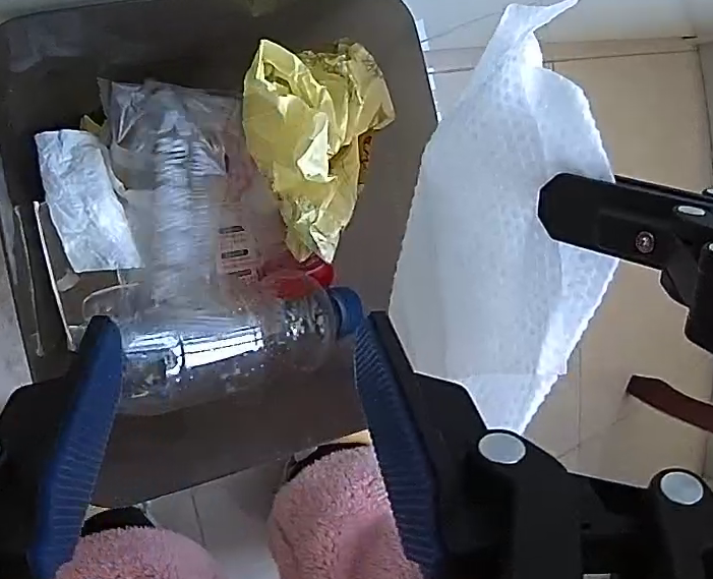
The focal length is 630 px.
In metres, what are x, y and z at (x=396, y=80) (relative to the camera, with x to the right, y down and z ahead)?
(0.021, -0.098, 0.287)

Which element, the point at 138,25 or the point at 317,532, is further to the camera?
the point at 317,532

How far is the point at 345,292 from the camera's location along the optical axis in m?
0.364

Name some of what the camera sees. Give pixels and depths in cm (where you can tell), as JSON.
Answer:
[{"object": "clear bottle", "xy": [223, 353]}, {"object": "clear plastic wrapper", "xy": [172, 150]}, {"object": "yellow crumpled wrapper", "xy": [314, 129], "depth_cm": 27.9}]

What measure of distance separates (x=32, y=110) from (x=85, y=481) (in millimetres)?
241

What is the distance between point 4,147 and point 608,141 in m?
0.879

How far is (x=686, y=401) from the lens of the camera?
36.63 inches

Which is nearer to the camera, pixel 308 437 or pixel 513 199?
pixel 513 199

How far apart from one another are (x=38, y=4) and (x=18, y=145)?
8.7cm

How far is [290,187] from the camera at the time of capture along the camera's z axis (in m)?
0.289

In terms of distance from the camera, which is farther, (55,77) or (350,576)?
(350,576)

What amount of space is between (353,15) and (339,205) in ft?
0.299

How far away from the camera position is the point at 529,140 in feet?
0.554

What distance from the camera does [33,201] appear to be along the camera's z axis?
27.1cm

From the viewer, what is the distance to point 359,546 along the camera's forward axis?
1.614ft

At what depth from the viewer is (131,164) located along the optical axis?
0.930ft

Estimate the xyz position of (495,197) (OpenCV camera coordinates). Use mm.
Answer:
(40, -25, 176)

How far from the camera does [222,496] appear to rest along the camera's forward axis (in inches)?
26.70
